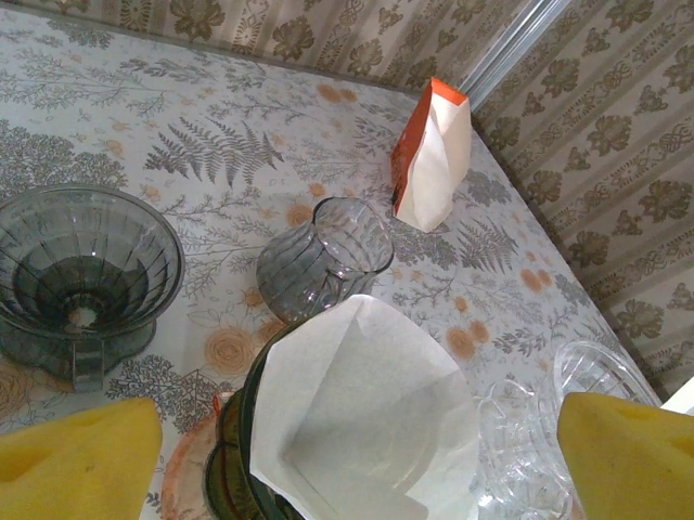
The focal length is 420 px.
Where along the depth axis is the point at [116, 54], counting from the camera? Measure in inches.
=> 17.8 in
What is the true 3D distance from the point at [363, 321] to the point at [352, 78]? Measure in inches.
=> 24.2 in
Do you think the point at [369, 113] or the point at [363, 321] is closer to the camera?
=> the point at [363, 321]
Can you tell how far the point at [123, 353] is from the camera? Measure in inches.
=> 11.4 in
